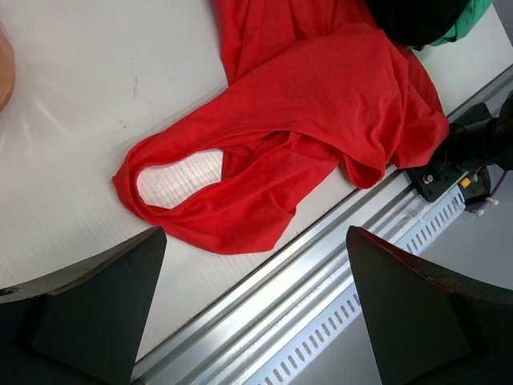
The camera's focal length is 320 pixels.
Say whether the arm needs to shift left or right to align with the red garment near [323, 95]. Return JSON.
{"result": "right"}
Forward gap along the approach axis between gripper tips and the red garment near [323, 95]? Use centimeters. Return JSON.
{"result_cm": 23.0}
